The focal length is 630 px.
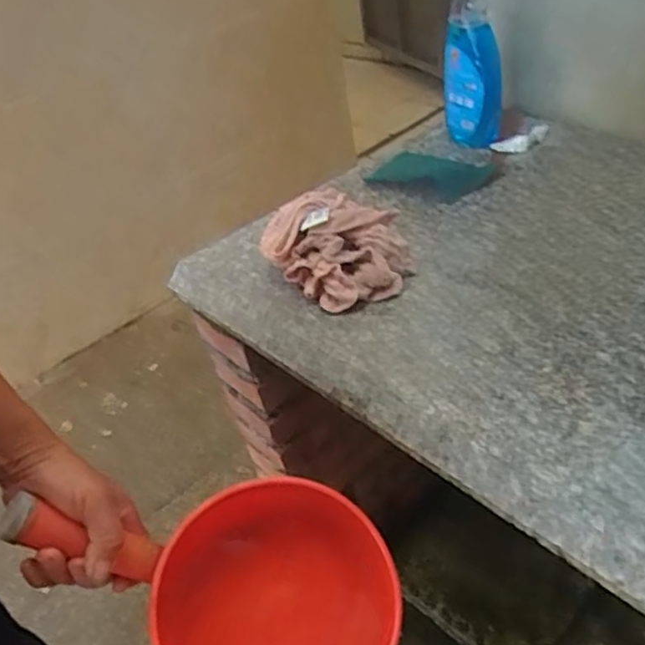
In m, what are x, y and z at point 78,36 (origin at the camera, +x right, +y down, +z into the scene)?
(-0.537, -0.630, 1.470)

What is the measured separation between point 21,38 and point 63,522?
1.353 metres

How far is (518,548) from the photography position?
39.44 inches

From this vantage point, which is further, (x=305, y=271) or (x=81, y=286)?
(x=81, y=286)

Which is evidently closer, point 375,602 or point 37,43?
point 375,602

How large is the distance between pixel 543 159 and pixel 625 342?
0.354 metres

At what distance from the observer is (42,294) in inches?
61.67

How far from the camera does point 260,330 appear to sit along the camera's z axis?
1.974ft

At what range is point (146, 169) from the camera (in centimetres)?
167.0

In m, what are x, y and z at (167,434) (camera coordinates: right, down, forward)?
(-0.344, 0.250, 1.412)

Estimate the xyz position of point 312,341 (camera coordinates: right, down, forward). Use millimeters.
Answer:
(-8, 17, 565)

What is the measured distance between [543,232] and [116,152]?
1.264 meters

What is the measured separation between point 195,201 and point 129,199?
0.544ft

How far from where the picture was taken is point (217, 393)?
4.791 feet

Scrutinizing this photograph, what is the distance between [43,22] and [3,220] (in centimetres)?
44.1

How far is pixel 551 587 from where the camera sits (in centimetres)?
96.7

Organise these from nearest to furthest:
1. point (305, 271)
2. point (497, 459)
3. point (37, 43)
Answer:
point (497, 459) → point (305, 271) → point (37, 43)

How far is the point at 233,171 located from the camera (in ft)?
5.703

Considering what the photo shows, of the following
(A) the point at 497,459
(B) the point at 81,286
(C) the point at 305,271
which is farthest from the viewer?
(B) the point at 81,286

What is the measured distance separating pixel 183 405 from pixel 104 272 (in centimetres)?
43.7

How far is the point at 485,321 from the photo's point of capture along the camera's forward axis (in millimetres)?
551

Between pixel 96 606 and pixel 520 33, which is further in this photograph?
pixel 96 606

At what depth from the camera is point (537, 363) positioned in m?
0.498
